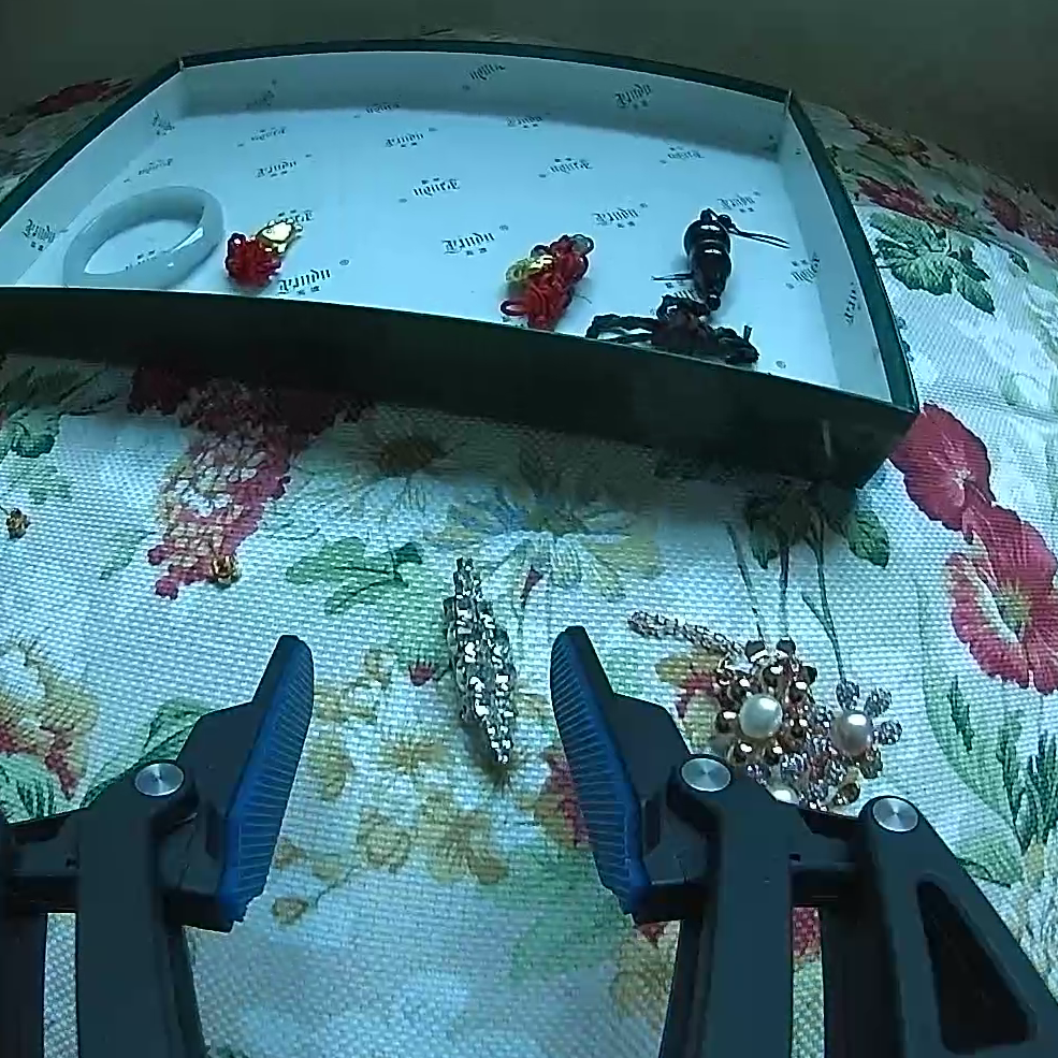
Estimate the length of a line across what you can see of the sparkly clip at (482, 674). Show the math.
Physical span ≈ 4.6 cm
Edges: (461, 558), (500, 767)
Span in the image = √((500 - 461)² + (767 - 558)²) = 213 px
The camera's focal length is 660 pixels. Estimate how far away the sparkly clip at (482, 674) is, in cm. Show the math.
Depth = focal length × physical span / span in the image = 660 × 4.6 / 213 = 14.3 cm
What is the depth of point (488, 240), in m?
0.224
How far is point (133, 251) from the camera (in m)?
0.240
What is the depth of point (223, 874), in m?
0.065
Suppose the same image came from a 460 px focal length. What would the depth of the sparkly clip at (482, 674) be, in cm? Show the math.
Depth = focal length × physical span / span in the image = 460 × 4.6 / 213 = 9.9 cm
